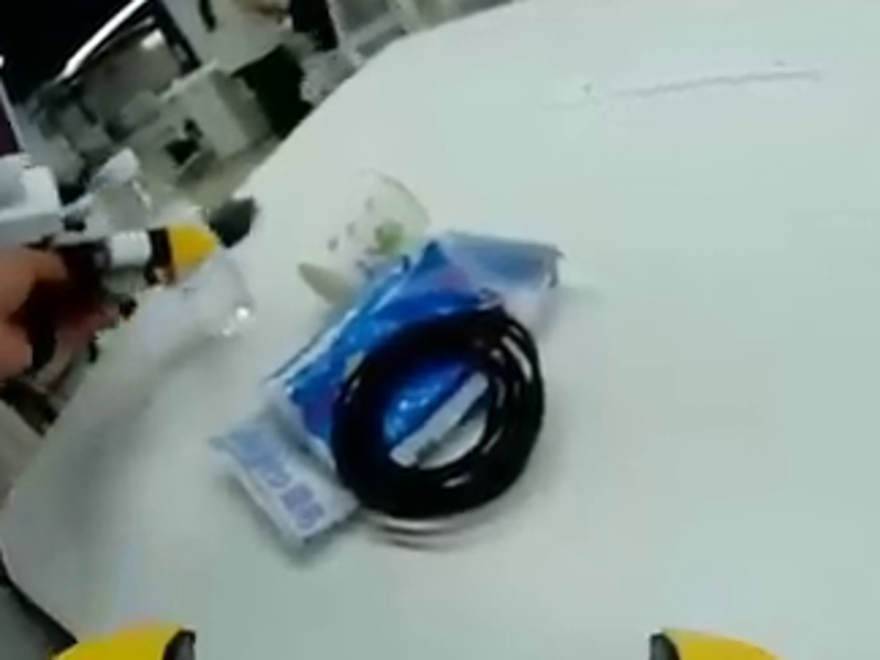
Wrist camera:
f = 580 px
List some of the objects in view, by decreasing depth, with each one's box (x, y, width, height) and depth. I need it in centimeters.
- clear plastic cup: [133, 250, 122, 98]; 44.7 cm
- clear plastic cup: [301, 171, 131, 133]; 38.1 cm
- black coiled cable: [331, 307, 215, 214]; 29.3 cm

